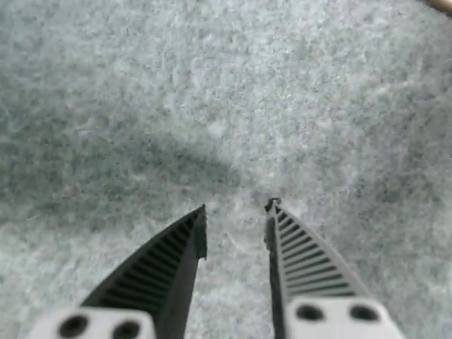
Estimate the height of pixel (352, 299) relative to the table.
Its height is 7.4 cm.
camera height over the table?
The camera is at 14.5 cm.
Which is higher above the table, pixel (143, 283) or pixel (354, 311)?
It's pixel (354, 311).
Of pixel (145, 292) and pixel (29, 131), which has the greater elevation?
Pixel (145, 292) is higher.
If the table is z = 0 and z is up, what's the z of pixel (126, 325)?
Its height is 7.0 cm.
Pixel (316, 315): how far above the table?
Its height is 7.5 cm.
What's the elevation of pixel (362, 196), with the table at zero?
It's 0.0 cm up.
